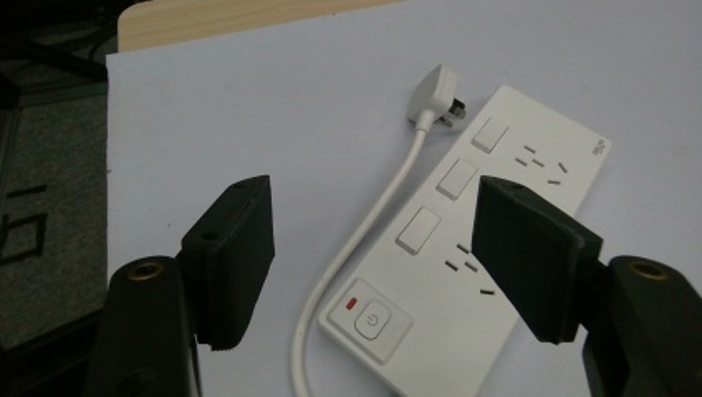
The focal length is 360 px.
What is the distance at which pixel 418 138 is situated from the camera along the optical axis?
245 mm

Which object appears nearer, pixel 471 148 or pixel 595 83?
pixel 471 148

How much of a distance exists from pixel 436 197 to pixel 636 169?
6.40 inches

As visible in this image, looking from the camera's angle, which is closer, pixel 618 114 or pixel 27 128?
pixel 618 114

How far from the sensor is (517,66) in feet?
0.994

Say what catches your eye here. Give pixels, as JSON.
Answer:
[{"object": "cord", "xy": [365, 224]}]

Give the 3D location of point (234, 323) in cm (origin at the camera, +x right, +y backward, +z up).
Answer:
(-2.4, -7.6, -2.7)

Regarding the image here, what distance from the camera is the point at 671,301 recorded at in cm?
6.1

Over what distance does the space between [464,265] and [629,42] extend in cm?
28.4

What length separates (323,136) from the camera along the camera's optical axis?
0.882ft

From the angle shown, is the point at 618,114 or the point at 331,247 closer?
the point at 331,247

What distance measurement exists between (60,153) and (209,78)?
95.8 cm

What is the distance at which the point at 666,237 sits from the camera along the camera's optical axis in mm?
236

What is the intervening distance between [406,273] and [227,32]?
0.914 feet

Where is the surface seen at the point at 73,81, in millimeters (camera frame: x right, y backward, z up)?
(-836, -1077, 352)

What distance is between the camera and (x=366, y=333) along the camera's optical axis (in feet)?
0.600

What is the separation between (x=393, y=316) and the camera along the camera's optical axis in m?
0.187

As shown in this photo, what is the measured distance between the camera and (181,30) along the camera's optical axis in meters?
0.338
